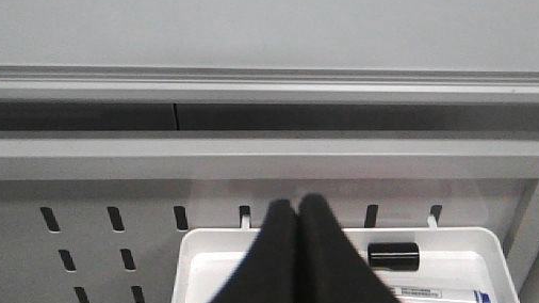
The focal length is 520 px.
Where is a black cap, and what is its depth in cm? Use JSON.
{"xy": [392, 256], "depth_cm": 33.4}
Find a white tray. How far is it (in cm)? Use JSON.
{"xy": [196, 276], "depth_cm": 33.4}
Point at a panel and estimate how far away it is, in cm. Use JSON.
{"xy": [86, 266], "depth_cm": 36.3}
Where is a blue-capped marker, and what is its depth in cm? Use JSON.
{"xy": [442, 299], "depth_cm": 31.2}
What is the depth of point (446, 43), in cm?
26.7
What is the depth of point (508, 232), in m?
0.360
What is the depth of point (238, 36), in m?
0.258
